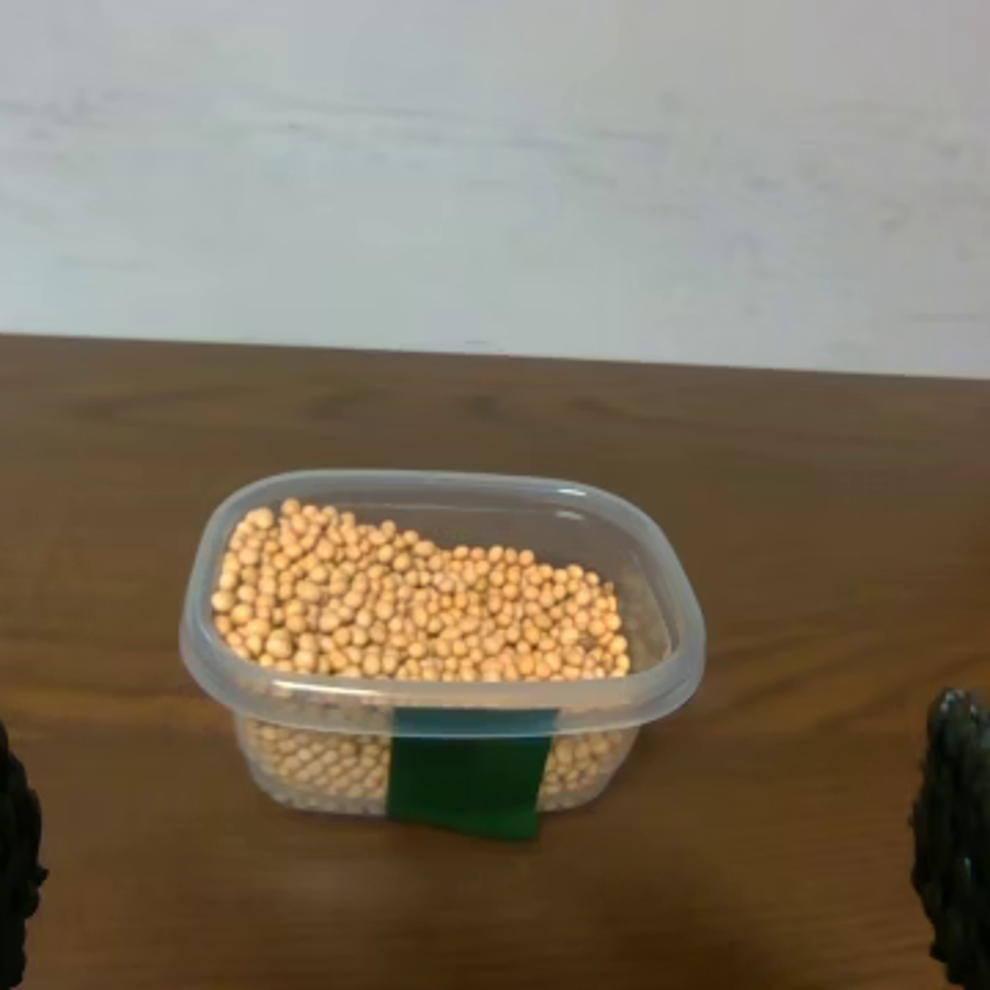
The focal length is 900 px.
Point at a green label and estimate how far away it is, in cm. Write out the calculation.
Location: (468, 782)
Opposite edges: (391, 774), (543, 774)
Apparent size = 543 − 391 = 152 px
Physical size ≈ 4.5 cm
Distance from the camera = focal length × physical size / apparent size = 900 × 4.5 / 152 = 26.6 cm
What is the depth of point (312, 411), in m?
0.53
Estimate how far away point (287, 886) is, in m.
0.26
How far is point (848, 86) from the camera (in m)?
0.56
